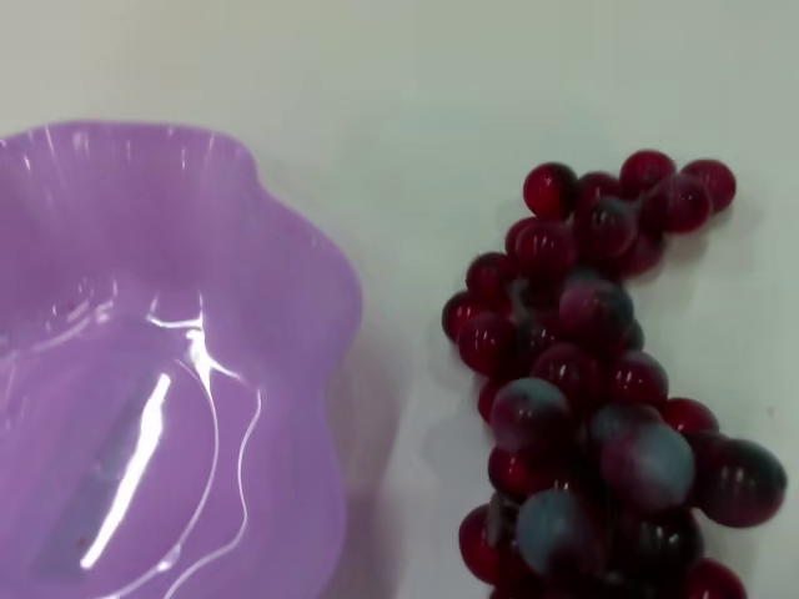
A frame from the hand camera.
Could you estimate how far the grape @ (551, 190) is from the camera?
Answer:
241 mm
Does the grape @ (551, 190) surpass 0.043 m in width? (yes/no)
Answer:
No
